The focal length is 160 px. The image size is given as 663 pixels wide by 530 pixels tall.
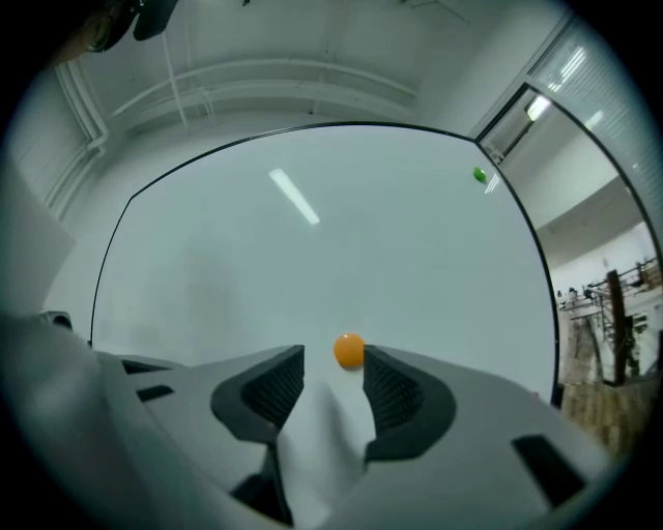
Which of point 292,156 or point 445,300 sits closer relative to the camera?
point 445,300

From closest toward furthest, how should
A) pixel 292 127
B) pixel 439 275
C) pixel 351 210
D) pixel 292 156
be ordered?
pixel 439 275 → pixel 351 210 → pixel 292 156 → pixel 292 127

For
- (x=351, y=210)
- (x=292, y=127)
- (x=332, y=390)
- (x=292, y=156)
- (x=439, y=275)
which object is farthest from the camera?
(x=292, y=127)

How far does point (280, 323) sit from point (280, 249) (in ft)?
0.265

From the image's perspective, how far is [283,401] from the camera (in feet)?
0.223

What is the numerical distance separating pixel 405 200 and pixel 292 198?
0.151 m

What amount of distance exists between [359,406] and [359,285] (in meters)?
0.118

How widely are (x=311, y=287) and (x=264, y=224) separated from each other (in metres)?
0.104

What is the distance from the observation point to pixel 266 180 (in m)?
0.215

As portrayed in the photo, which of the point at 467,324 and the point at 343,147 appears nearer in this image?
the point at 467,324

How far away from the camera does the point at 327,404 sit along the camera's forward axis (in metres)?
0.118

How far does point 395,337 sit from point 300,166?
10.52 inches

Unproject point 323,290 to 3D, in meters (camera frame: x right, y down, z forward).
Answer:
(-0.009, 0.024, 0.155)

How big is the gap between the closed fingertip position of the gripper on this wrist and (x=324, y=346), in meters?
0.038

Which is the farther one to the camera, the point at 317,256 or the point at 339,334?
the point at 317,256

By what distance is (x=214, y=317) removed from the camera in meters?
0.151

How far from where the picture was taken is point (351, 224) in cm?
17.9

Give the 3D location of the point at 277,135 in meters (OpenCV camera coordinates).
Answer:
(-0.120, -0.284, 0.267)

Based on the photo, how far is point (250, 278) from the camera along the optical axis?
0.164m

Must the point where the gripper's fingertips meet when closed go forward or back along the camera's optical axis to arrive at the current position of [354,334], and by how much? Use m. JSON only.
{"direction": "forward", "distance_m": 0.032}

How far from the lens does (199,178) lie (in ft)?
0.799

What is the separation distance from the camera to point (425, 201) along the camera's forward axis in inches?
7.29

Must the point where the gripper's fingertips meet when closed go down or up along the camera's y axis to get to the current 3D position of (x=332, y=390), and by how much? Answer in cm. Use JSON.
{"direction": "down", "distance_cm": 6.2}

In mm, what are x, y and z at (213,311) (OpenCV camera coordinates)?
(-139, 52, 153)

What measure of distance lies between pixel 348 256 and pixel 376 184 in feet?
0.380

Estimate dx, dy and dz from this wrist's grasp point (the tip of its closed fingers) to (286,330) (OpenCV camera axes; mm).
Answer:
(-38, 10, 37)

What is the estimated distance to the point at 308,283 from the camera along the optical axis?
0.159m
